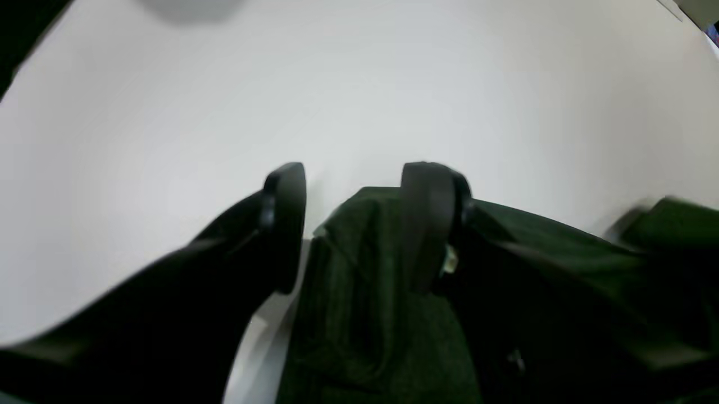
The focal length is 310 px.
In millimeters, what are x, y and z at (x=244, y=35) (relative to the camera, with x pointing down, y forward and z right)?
(-113, 202, -80)

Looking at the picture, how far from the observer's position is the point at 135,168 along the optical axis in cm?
15.8

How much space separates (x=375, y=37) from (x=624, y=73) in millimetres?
314

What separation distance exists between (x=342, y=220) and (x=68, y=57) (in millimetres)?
173

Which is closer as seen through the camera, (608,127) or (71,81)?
(71,81)

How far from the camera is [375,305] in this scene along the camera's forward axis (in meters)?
0.168

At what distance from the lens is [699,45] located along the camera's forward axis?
44.8 cm

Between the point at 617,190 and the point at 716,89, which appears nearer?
the point at 617,190

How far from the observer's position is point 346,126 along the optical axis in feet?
0.680

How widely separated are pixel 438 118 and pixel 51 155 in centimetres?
23.3

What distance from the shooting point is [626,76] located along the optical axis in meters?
0.349

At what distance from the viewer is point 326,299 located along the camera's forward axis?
0.161m

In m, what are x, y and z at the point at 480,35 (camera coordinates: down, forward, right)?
(-0.158, 0.284, 0.108)

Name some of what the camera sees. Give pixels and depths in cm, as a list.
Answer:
- corner fabric (365, 315): 16.6 cm

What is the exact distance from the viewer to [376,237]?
0.586ft

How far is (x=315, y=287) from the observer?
0.534 ft

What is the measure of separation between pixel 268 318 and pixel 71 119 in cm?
14.4

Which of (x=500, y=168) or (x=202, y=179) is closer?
(x=202, y=179)
